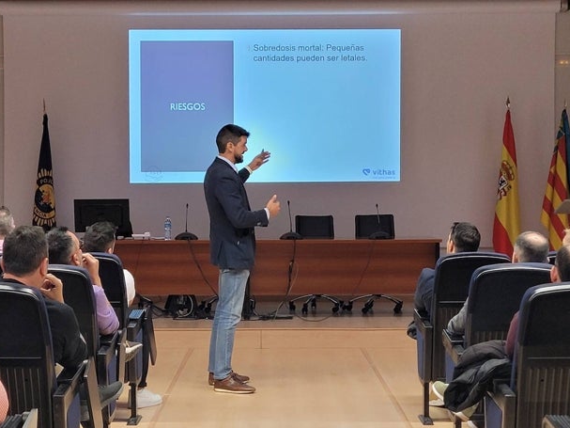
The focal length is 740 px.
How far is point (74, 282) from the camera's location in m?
2.97

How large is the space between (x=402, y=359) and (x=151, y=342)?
205cm

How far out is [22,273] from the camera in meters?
2.51

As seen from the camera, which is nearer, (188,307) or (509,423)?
(509,423)

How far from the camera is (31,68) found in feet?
26.8

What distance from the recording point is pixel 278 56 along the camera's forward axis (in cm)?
801

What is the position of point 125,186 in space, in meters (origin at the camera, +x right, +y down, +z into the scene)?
(-1.78, -0.30, 8.21)

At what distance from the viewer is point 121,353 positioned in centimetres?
340

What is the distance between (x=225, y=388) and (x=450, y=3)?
5.40 metres

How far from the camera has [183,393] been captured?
4.51 metres

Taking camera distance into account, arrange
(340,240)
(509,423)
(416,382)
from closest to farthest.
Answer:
1. (509,423)
2. (416,382)
3. (340,240)

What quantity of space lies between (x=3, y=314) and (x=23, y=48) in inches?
258

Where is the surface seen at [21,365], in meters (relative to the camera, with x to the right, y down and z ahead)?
(-0.85, 0.49, 2.36)

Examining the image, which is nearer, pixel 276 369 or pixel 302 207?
pixel 276 369

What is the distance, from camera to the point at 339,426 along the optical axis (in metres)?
3.84

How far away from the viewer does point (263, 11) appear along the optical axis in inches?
318

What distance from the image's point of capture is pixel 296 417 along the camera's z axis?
4016 mm

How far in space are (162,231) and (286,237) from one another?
167 cm

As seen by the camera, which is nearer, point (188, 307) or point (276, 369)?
point (276, 369)

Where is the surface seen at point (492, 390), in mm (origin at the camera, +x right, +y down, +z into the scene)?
(718, 611, 2550)

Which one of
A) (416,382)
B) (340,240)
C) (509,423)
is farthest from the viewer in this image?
(340,240)

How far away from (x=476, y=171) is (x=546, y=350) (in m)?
6.10

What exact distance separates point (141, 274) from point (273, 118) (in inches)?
87.5
